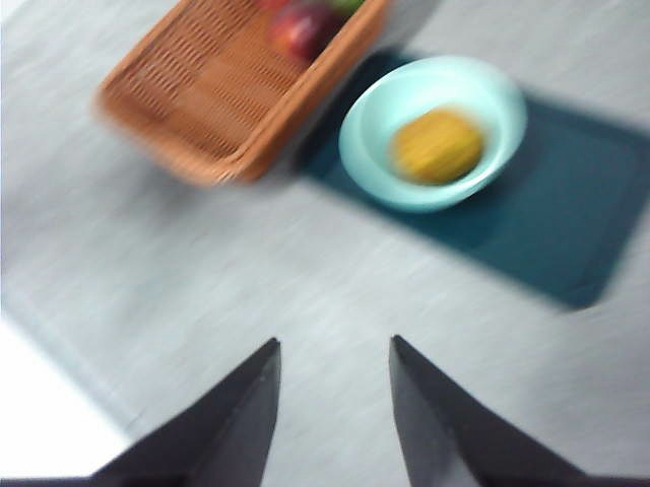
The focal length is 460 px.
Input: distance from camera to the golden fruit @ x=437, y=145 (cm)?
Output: 34.8 centimetres
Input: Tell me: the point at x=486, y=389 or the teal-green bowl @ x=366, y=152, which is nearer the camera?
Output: the point at x=486, y=389
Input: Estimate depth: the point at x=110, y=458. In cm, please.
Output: 34.9 centimetres
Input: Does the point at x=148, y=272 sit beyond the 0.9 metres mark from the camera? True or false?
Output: false
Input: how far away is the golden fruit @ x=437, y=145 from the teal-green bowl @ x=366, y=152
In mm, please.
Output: 55 millimetres
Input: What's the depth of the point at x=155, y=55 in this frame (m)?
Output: 0.449 metres
